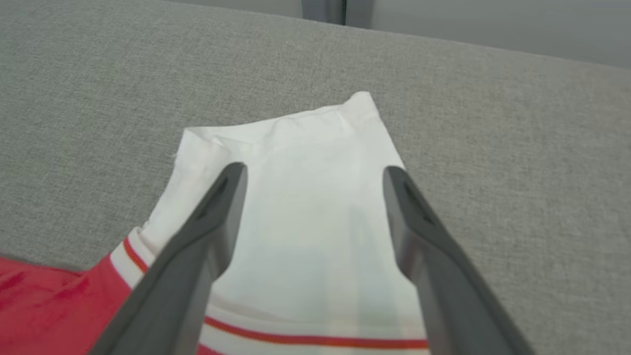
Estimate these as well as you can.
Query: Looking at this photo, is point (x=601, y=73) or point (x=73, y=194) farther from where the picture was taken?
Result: Point (x=601, y=73)
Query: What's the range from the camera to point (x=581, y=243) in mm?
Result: About 158 millimeters
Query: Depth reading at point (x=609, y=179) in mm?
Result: About 171 millimeters
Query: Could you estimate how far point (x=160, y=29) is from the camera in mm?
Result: About 230 millimeters
